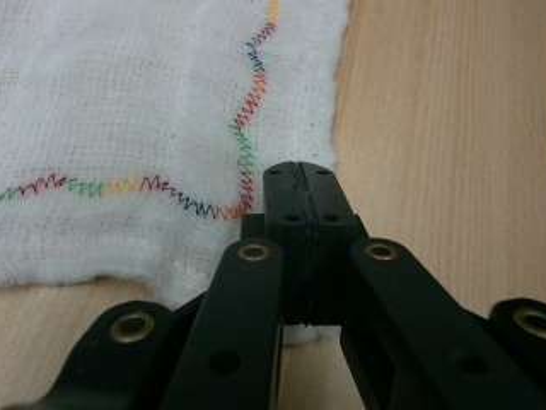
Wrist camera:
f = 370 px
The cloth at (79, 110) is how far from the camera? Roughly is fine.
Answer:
11 centimetres
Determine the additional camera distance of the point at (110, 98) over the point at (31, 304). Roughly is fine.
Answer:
2 centimetres
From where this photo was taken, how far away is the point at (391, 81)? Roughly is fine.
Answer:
13 centimetres
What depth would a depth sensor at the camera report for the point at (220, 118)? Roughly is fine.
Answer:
12 centimetres
